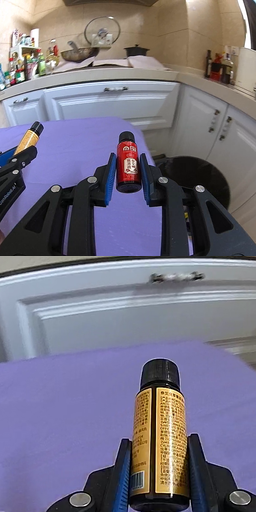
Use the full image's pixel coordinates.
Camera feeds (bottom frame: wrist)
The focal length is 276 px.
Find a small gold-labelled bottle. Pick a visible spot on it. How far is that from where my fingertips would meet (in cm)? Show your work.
Where the fingertips would meet: pixel (158, 450), depth ≈ 13.1 cm
Small gold-labelled bottle: pixel (159, 436), depth ≈ 10.7 cm
Ahead = object depth - fingertip depth = 10.7 - 13.1 = -2.4 cm
Right of the fingertips ≈ 0.1 cm
Down from the fingertips ≈ -1.2 cm
Distance = sqrt(ahead^2 + right^2 + down^2) = sqrt((-2.4)^2 + 0.1^2 + (-1.2)^2) = 2.7 cm
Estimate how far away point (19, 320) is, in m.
0.514
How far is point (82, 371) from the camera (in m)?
0.367
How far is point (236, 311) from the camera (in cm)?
67.8
